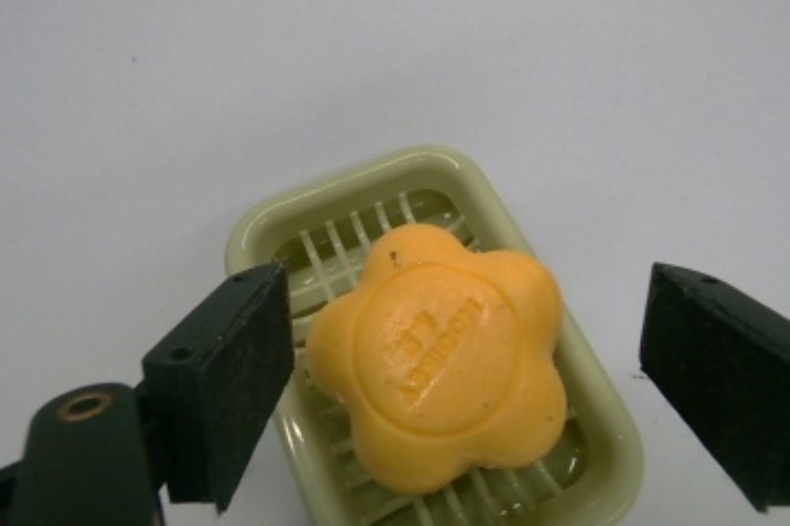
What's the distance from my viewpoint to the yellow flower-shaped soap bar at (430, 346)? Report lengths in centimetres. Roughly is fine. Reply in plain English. From where the picture was taken, the yellow flower-shaped soap bar at (430, 346) is about 10 centimetres away.
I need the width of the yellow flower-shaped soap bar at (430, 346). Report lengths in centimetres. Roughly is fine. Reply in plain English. The yellow flower-shaped soap bar at (430, 346) has a width of 6 centimetres.
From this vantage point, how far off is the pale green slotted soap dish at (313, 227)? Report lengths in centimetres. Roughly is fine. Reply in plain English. The pale green slotted soap dish at (313, 227) is at a depth of 16 centimetres.
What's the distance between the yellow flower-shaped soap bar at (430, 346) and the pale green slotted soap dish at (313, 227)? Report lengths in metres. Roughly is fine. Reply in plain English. The 3D distance between the yellow flower-shaped soap bar at (430, 346) and the pale green slotted soap dish at (313, 227) comes to 0.07 metres.
